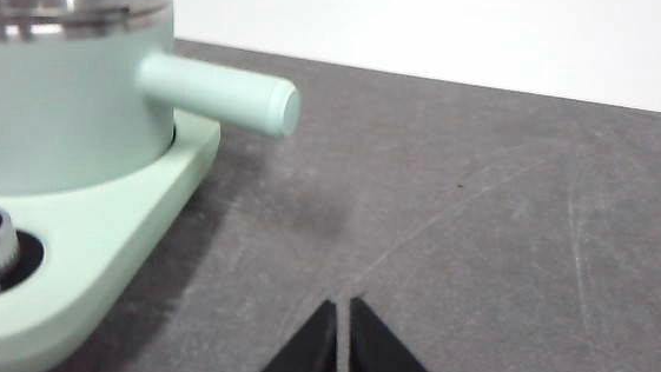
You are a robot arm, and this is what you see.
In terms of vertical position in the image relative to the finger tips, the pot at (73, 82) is further up.
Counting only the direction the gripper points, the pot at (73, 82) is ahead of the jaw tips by 15 cm.
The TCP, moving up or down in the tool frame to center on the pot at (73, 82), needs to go 3 cm up.
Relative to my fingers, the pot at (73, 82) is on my left.
